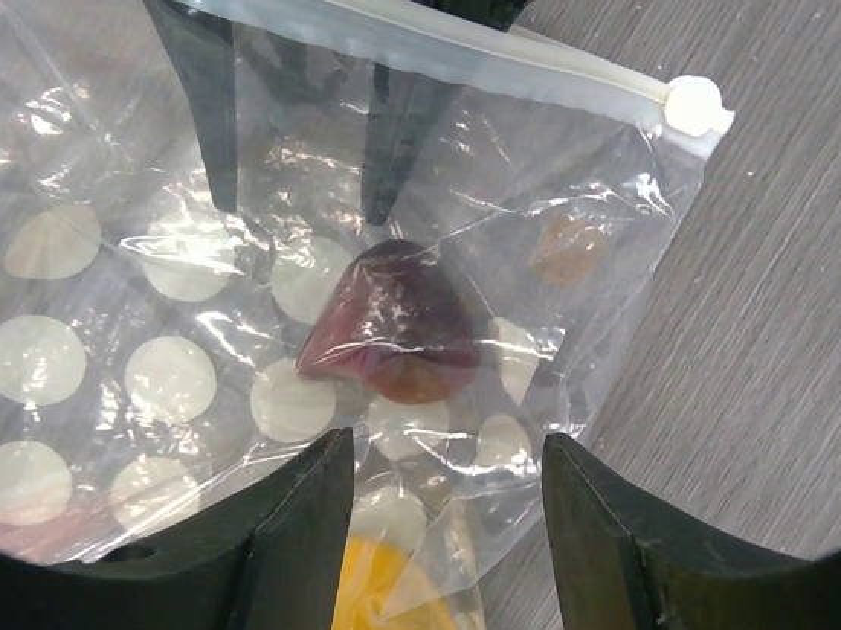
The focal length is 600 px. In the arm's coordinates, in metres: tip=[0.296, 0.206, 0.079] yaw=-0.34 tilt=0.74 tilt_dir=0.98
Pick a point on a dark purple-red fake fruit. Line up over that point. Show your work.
Dark purple-red fake fruit: at (393, 331)
Spot straight below the gripper: (406, 392)
Error right in the picture: about -0.009 m
Error up in the picture: about 0.025 m
Picture right, in the arm's axes = (cos(yaw), sin(yaw)) = (cos(-0.34), sin(-0.34)) = (0.943, -0.333)
Picture up, in the arm's axes = (-sin(yaw), cos(yaw)) = (0.333, 0.943)
Move = error right * picture right + error up * picture up = -0.009 * (0.943, -0.333) + 0.025 * (0.333, 0.943) = (0.000, 0.027) m
Target = tip + move = (0.296, 0.206) + (0.000, 0.027) = (0.296, 0.233) m
Length of the move = sqrt(0.000^2 + 0.027^2) = 0.027 m
Lined up before moving (within 0.02 m)? 0.027 >= 0.02, so no
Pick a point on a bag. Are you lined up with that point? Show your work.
Bag: at (457, 197)
Spot straight below the gripper: (406, 392)
Error right in the picture: about 0.018 m
Error up in the picture: about 0.068 m
Picture right, in the arm's axes = (cos(yaw), sin(yaw)) = (cos(-0.34), sin(-0.34)) = (0.943, -0.333)
Picture up, in the arm's axes = (-sin(yaw), cos(yaw)) = (0.333, 0.943)
Move = error right * picture right + error up * picture up = 0.018 * (0.943, -0.333) + 0.068 * (0.333, 0.943) = (0.040, 0.058) m
Target = tip + move = (0.296, 0.206) + (0.040, 0.058) = (0.336, 0.264) m
Length of the move = sqrt(0.040^2 + 0.058^2) = 0.070 m
Lined up (within 0.02 m)? 0.070 >= 0.02, so no
